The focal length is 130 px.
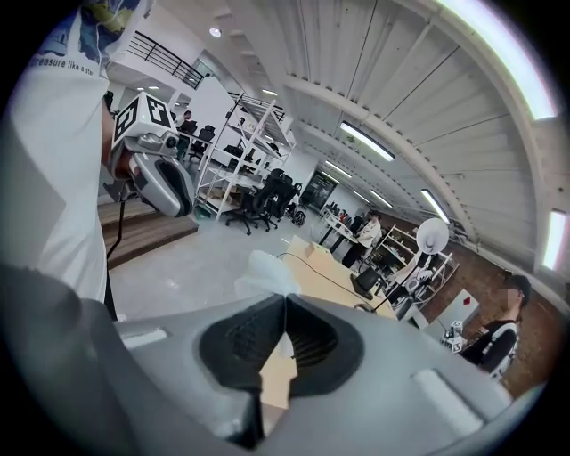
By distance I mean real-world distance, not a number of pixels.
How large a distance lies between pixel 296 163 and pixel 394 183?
11.262ft

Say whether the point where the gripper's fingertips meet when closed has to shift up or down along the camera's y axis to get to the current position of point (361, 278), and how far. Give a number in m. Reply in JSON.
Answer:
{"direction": "down", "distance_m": 0.309}

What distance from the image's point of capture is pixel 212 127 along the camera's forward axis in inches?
121.13

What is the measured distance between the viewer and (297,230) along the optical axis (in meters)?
3.753

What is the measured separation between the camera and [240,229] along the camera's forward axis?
2198mm

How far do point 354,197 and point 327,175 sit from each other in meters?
1.322

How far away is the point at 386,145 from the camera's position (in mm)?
2158

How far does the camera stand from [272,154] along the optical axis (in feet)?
9.537

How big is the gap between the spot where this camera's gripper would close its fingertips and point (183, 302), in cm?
120.8

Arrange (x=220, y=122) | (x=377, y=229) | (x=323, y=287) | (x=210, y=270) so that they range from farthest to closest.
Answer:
(x=220, y=122), (x=377, y=229), (x=210, y=270), (x=323, y=287)

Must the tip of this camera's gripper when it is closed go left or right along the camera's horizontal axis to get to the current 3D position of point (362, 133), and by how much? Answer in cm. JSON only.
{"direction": "right", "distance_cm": 136.9}

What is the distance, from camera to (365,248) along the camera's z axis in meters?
2.834

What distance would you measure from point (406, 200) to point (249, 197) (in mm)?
4895

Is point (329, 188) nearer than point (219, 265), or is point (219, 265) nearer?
point (219, 265)

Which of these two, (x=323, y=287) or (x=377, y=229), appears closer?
(x=323, y=287)

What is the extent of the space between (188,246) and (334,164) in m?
4.913

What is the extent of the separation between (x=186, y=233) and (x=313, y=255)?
1.469 m

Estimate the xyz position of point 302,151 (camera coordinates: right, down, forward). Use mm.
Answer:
(576, -2737, 4471)

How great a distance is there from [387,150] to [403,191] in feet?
8.060

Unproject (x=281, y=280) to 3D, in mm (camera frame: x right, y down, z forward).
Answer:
(-4, 46, 112)

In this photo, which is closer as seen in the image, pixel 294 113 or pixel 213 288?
pixel 213 288

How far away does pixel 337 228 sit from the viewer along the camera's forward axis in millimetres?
2875

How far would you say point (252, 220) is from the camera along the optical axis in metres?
2.576

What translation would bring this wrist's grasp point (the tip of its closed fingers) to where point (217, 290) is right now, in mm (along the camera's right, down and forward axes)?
(-627, 534, 987)

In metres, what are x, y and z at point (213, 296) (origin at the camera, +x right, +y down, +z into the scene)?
(-0.647, 0.610, 1.027)

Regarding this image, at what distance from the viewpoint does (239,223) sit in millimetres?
2312

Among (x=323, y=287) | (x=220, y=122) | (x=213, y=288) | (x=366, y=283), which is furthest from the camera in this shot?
(x=220, y=122)
